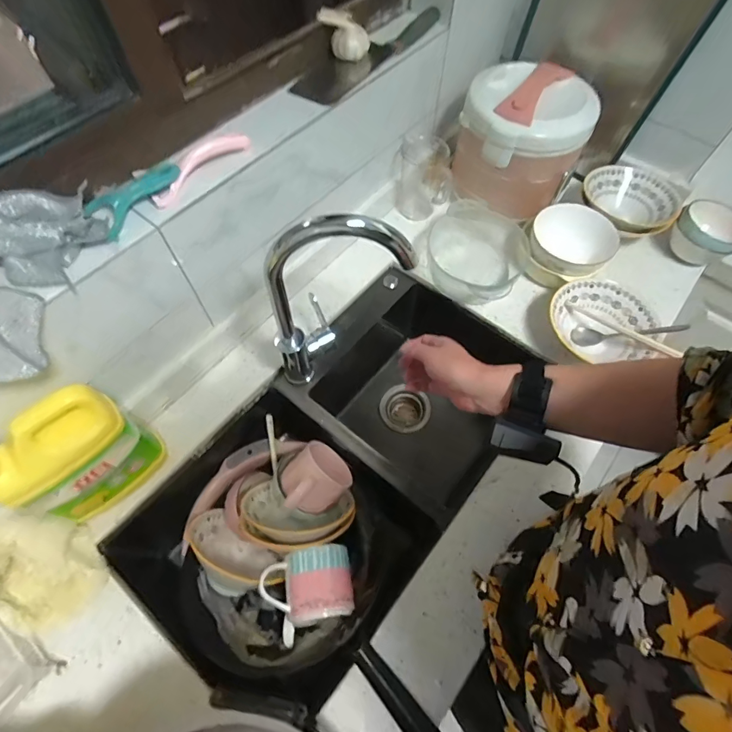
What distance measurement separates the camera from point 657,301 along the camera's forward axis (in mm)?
796

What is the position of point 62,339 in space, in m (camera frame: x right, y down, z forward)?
(-0.349, -0.031, 0.484)

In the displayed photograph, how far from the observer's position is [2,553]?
52.2 centimetres

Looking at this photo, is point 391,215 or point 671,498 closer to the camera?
point 671,498

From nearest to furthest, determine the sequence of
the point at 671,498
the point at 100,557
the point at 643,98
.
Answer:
1. the point at 671,498
2. the point at 100,557
3. the point at 643,98

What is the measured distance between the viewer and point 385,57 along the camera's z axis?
2.301ft

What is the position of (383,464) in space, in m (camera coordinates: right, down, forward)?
(0.027, 0.153, 0.656)

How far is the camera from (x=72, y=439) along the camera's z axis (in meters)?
0.46

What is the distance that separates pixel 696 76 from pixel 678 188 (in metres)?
0.19

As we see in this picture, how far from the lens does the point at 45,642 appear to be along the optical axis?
526mm

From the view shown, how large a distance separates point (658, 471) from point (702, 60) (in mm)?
816

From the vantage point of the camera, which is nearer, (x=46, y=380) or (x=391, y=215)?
(x=46, y=380)

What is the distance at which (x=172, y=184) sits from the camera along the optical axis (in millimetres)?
518

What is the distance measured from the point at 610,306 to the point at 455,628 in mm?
580

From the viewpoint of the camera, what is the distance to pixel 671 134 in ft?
2.87

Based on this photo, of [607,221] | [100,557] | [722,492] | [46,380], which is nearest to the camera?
[722,492]

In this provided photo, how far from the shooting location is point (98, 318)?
19.96 inches

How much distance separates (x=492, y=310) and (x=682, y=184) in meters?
0.49

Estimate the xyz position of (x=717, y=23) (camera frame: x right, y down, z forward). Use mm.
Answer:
(528, -516, 632)

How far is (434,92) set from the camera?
0.80 meters

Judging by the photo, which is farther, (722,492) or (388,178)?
(388,178)

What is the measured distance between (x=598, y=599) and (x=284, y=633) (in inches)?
19.03

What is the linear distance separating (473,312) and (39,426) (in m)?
0.67
